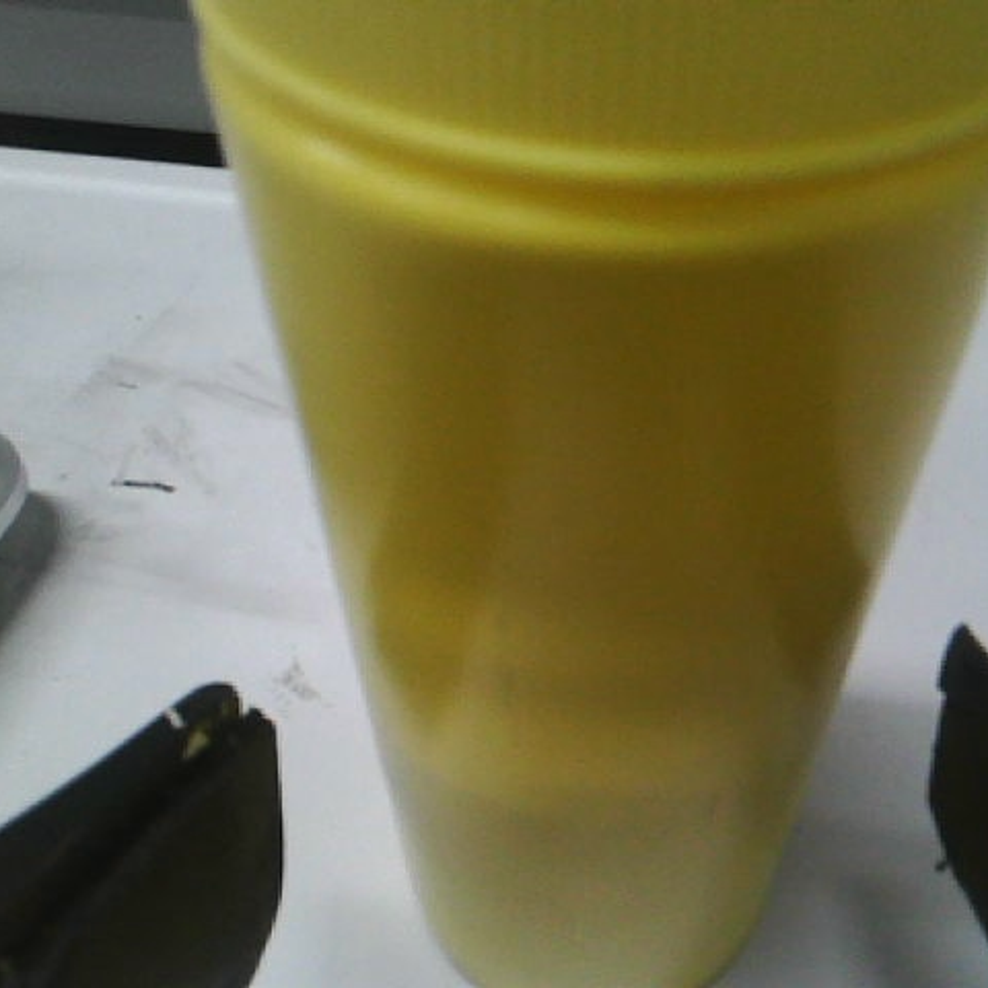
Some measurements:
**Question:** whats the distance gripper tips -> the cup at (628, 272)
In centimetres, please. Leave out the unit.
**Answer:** 6.7

